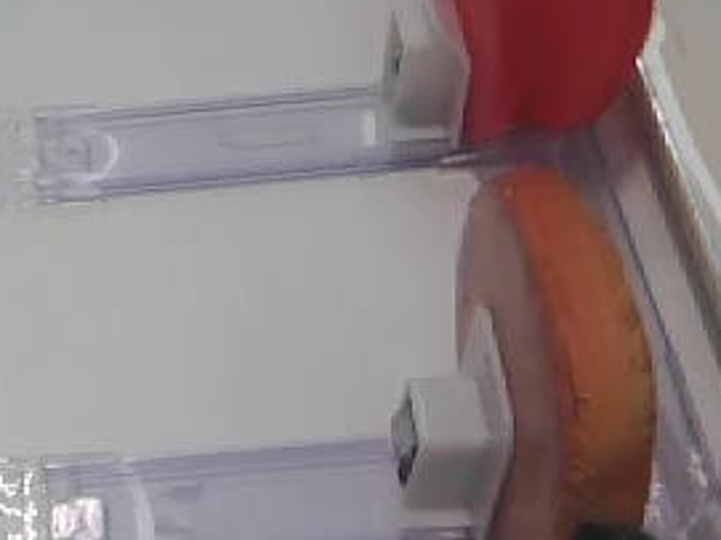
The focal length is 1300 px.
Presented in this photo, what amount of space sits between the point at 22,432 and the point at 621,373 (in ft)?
0.55

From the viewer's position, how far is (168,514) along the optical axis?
0.34 meters

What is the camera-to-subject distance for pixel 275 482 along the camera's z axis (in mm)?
342

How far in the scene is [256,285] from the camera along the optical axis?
1.243ft

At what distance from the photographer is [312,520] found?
33.7cm

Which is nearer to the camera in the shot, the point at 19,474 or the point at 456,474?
the point at 456,474

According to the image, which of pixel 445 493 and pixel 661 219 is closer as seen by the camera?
pixel 445 493

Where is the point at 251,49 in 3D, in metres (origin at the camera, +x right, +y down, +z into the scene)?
(-0.036, -0.074, 0.435)

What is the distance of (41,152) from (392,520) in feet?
0.53

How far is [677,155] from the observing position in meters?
0.40

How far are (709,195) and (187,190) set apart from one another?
0.16m

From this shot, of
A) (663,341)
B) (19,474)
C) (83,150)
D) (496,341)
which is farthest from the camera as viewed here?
(83,150)

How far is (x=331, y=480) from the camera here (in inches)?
13.54

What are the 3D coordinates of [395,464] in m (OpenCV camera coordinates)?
(0.009, 0.051, 0.347)

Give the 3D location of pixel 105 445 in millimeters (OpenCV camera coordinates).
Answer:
(-68, 47, 345)

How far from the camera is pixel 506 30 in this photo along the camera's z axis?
35.5 cm

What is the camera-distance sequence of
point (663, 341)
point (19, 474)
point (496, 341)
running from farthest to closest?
point (663, 341)
point (19, 474)
point (496, 341)

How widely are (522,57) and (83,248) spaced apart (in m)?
0.14

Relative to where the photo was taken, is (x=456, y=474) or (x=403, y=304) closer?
(x=456, y=474)

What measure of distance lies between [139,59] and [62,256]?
0.274 feet

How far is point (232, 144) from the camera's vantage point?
410 mm

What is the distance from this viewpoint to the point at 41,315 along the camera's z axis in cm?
36.9

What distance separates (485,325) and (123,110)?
16.6cm
